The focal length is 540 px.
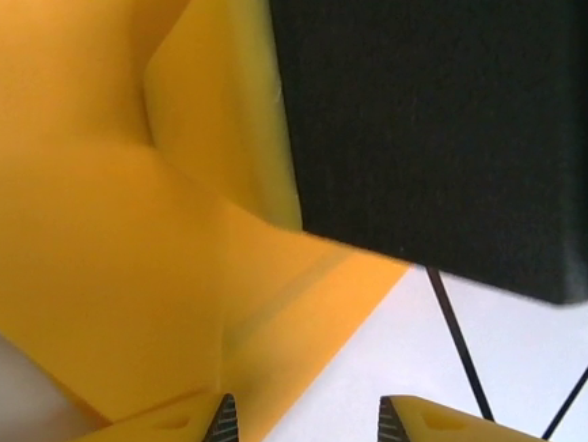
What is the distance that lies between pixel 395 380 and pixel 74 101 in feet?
0.31

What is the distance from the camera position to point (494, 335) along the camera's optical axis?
0.16 m

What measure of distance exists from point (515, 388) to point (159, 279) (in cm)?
12.1

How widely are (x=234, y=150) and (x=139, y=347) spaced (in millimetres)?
43

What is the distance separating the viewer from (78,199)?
0.09 meters

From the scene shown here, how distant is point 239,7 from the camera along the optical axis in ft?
0.20

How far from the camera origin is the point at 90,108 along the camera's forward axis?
0.09m

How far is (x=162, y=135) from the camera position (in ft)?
0.30

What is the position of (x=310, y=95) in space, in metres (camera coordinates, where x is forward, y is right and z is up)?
(0.061, 0.002, 0.014)

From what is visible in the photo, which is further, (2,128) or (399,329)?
(399,329)

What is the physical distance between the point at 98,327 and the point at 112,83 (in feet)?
0.13

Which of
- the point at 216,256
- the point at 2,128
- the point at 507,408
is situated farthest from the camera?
the point at 507,408

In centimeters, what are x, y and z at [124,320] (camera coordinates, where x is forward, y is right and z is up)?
(9.2, -2.9, -1.7)

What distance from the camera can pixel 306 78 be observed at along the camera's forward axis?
6.0cm

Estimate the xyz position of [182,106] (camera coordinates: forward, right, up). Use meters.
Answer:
(0.081, -0.017, 0.017)

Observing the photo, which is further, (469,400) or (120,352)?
(469,400)

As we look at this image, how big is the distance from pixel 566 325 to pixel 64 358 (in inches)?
6.38

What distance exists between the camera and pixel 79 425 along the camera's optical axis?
0.287 feet

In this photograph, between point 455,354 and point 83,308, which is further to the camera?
point 455,354

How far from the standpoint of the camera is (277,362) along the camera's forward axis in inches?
4.36

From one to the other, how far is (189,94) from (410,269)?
0.08m

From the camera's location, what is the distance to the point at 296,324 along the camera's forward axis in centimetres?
11.4

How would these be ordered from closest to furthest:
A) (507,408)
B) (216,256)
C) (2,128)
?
(2,128) < (216,256) < (507,408)
